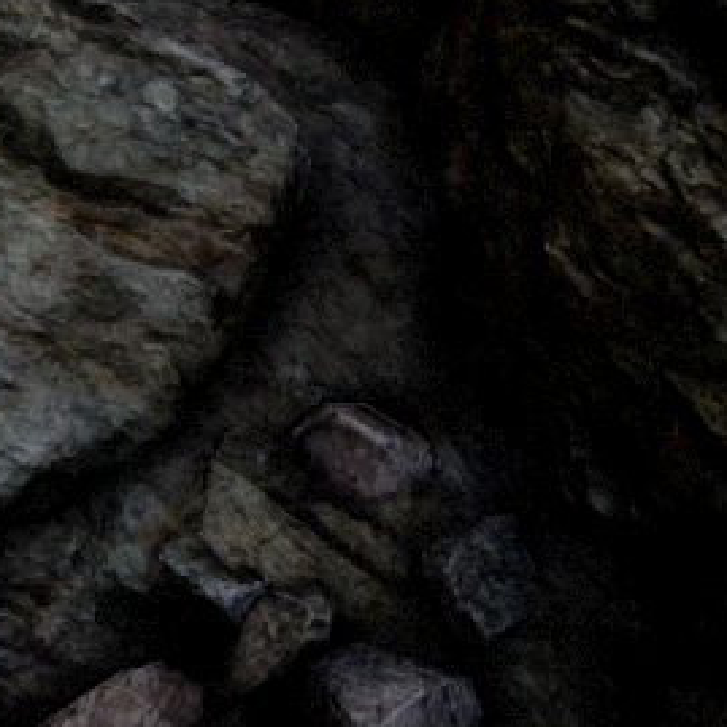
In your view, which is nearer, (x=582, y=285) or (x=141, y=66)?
(x=582, y=285)

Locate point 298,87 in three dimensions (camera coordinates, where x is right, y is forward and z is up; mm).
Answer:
(-395, 5825, 1684)

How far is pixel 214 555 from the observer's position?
12.4 ft

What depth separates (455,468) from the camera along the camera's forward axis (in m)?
4.24

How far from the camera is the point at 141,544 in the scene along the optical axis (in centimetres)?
378

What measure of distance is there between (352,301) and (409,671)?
2.10 metres

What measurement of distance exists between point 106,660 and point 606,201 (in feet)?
9.22

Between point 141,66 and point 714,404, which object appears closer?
point 714,404

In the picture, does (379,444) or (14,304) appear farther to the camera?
(379,444)

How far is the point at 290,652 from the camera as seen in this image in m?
3.54

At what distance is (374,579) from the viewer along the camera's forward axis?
12.6ft

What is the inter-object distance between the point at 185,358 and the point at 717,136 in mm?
2481

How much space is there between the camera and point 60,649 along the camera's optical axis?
3521 mm

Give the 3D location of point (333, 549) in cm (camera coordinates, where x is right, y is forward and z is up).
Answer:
(-13, 389, -87)

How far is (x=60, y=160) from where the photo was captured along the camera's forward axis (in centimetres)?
406

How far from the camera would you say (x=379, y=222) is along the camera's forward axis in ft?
16.9

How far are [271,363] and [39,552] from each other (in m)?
1.46

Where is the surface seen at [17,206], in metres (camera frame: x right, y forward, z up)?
(-1.45, 3.86, 0.62)

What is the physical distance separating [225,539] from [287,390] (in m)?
0.89

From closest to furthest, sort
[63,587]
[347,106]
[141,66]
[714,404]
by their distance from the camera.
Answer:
[714,404]
[63,587]
[141,66]
[347,106]

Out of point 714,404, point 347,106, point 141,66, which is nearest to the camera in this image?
point 714,404

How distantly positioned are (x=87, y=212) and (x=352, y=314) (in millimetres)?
1421

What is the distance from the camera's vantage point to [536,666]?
3745 millimetres
